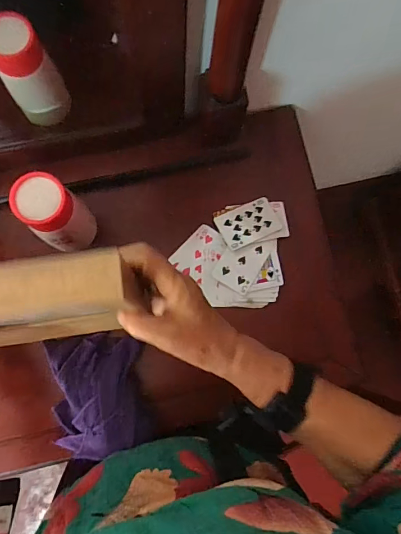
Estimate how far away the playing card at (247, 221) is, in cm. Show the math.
Edges: (221, 236), (276, 212)
Real size ~ 8.6 cm
Size in the image = sqrt((276 - 221)**2 + (236 - 212)**2) = 60 px
Focal length ~ 390 px
Distance from the camera = focal length * real size / size in the image = 390 * 8.6 / 60 = 55.9 cm
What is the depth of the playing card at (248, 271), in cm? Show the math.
Edges: (276, 240), (241, 294)
Real size ~ 9.3 cm
Size in the image = sqrt((276 - 241)**2 + (294 - 240)**2) = 64 px
Distance from the camera = focal length * real size / size in the image = 390 * 9.3 / 64 = 56.7 cm
